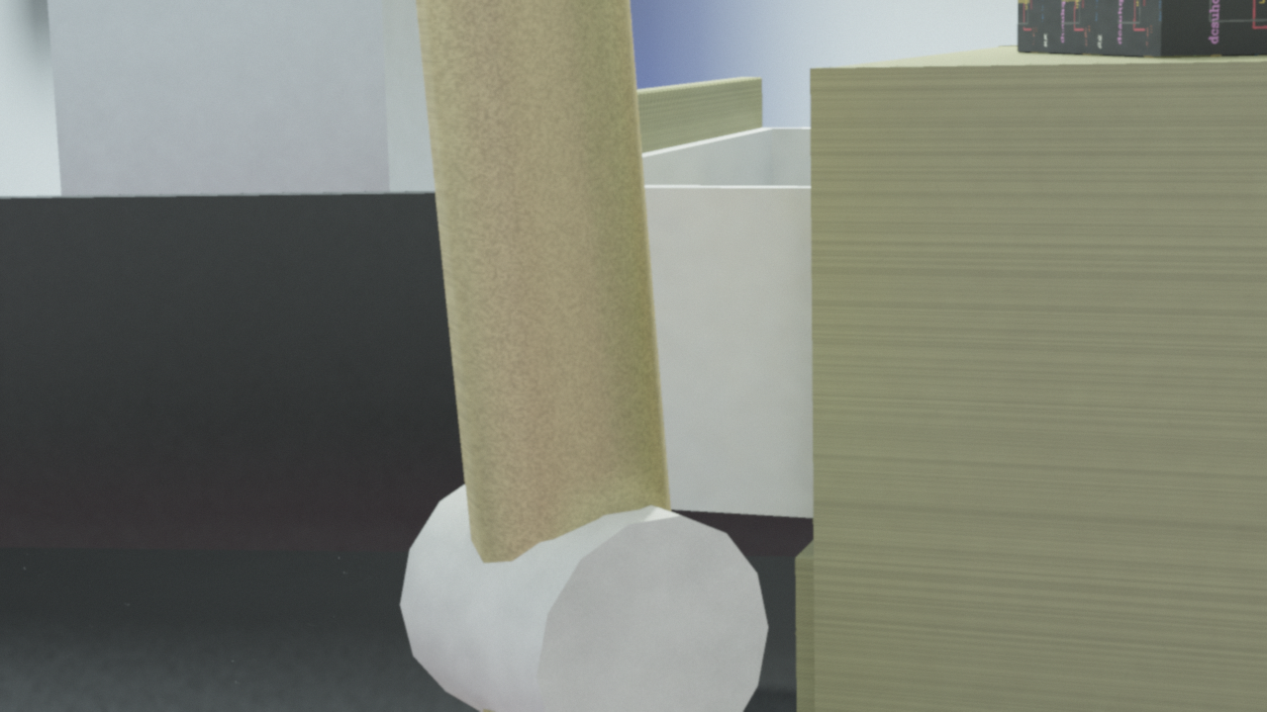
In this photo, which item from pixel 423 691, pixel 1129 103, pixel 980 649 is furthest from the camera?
pixel 423 691

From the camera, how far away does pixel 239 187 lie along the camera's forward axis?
11.126ft

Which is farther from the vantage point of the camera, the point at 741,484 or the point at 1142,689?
the point at 741,484

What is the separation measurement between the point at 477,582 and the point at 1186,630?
0.243 m

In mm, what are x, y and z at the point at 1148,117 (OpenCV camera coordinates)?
(169, -78, 653)

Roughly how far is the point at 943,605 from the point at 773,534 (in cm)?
79.6

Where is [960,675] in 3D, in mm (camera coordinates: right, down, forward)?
(116, 113, 705)

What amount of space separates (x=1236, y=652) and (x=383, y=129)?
2.783m

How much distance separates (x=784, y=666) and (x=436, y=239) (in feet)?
1.680

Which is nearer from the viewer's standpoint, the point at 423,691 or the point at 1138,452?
the point at 1138,452

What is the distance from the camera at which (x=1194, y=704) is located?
0.680 m

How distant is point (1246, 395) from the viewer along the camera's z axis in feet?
2.158

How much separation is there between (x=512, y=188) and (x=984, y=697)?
260mm

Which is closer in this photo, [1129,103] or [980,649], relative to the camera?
[1129,103]

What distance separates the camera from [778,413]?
733 millimetres

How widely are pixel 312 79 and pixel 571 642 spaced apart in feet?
9.359

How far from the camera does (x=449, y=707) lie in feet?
3.488

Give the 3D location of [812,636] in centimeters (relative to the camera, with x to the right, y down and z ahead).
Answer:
(6.6, 10.4, 74.1)

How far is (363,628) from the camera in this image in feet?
3.959

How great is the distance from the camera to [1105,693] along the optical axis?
690 millimetres

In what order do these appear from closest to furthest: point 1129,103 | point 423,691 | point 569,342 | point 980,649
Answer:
point 569,342 < point 1129,103 < point 980,649 < point 423,691

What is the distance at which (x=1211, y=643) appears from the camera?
2.214 feet

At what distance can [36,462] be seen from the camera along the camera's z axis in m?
1.564
